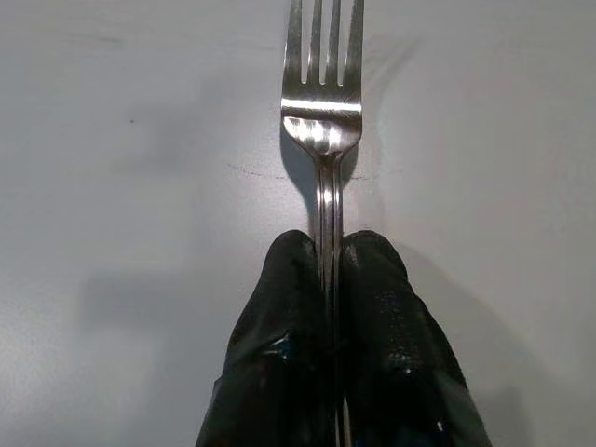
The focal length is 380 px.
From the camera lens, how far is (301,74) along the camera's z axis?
0.12 m

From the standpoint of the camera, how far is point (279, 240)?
3.49 inches

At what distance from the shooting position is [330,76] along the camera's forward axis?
0.12 m

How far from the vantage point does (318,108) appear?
0.11m

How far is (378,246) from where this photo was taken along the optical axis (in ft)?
0.29

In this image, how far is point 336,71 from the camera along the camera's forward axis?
11.9 cm

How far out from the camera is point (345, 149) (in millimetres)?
111
